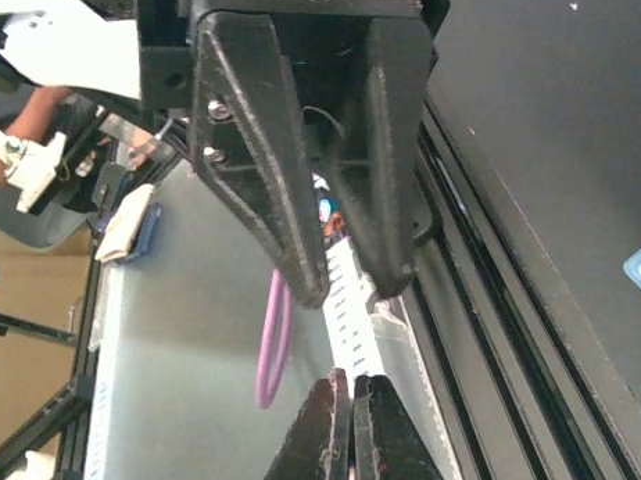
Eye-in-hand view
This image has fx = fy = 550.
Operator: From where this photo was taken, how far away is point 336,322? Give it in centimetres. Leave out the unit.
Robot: 42.0
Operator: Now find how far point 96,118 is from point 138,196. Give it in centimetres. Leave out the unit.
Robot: 54.7
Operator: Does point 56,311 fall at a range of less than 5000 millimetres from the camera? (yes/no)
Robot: Yes.
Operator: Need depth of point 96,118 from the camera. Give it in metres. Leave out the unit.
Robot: 1.206
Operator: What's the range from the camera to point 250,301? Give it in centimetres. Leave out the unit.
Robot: 51.8
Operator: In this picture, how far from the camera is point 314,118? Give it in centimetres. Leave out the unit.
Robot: 19.1
